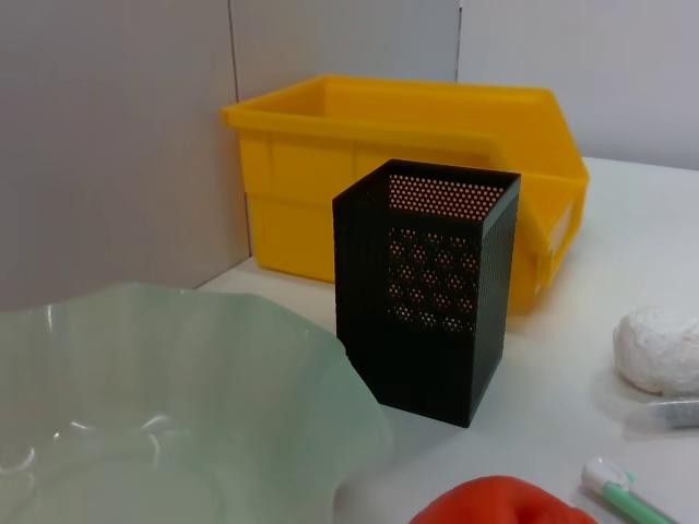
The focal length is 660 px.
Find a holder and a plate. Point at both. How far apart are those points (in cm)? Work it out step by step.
Holder: at (431, 290), depth ~ 30.1 cm
Plate: at (163, 382), depth ~ 33.1 cm
Offset in the image plane ~ 13.7 cm
Depth offset = 33.1 - 30.1 = 3.0 cm
Distance = sqrt(offset in the image plane**2 + depth offset**2) = sqrt(13.7**2 + 3.0**2) = 14.0 cm
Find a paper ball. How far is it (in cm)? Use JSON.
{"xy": [659, 348], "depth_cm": 32.6}
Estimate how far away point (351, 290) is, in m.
0.32
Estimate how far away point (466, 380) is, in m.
0.31
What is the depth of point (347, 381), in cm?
26.9
